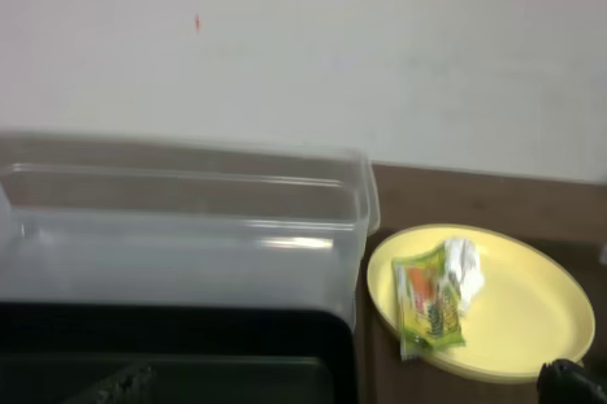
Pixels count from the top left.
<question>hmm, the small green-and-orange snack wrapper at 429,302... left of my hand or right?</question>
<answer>right</answer>
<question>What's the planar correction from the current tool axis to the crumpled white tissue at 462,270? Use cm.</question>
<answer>right: 10; down: 11</answer>
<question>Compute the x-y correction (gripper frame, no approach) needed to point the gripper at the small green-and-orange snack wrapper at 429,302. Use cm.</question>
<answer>right: 6; down: 12</answer>
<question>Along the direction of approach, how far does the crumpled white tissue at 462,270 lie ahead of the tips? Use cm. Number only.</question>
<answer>24</answer>
